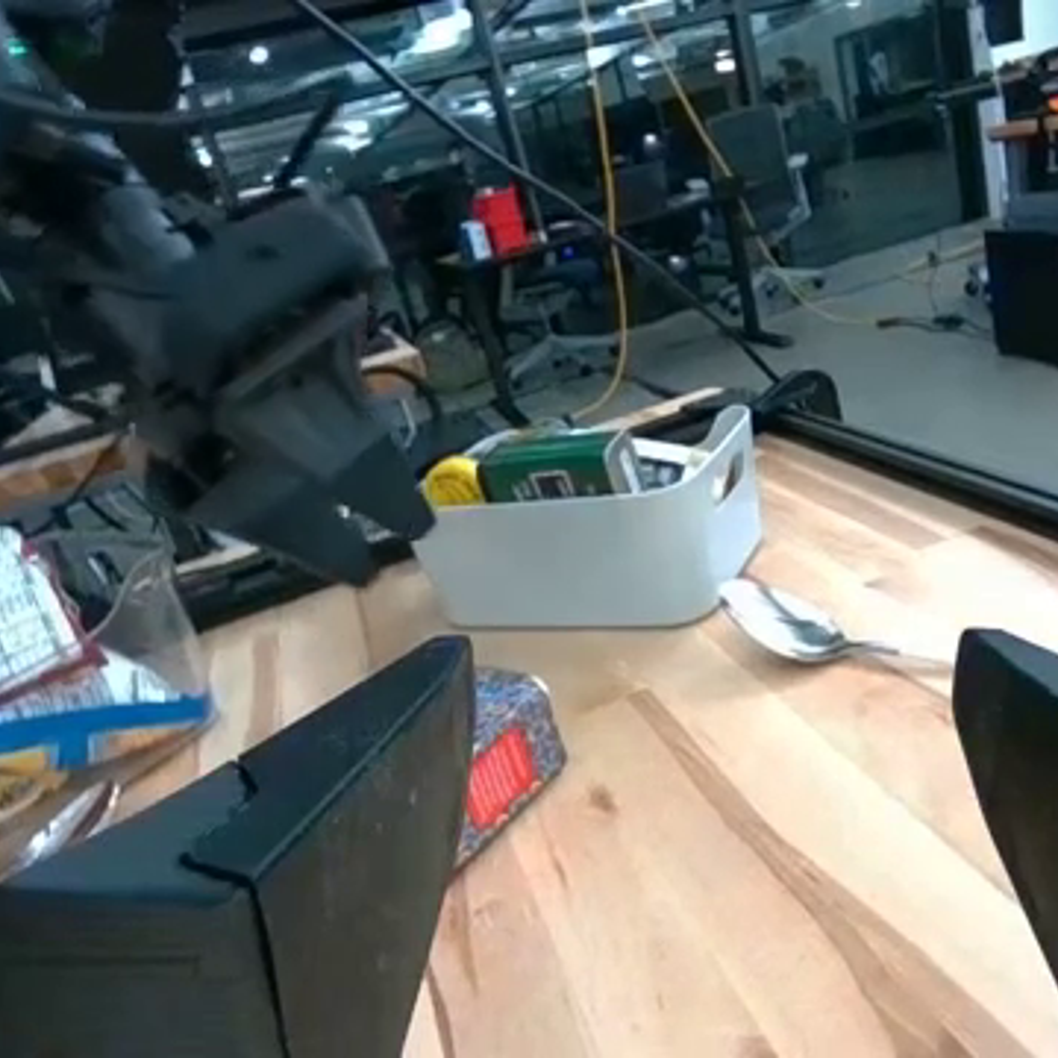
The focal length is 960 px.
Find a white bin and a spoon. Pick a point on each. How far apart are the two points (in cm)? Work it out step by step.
White bin: pixel (606, 559), depth: about 51.7 cm
Spoon: pixel (783, 621), depth: about 47.2 cm
Gap in the image plane: about 9.3 cm
Depth gap = 51.7 - 47.2 = 4.5 cm
Straight-line distance = sqrt(gap in the image plane^2 + depth gap^2) = sqrt(9.3^2 + 4.5^2) = 10.3 cm
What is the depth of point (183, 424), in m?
0.344
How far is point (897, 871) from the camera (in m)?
0.326
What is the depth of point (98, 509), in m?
1.749
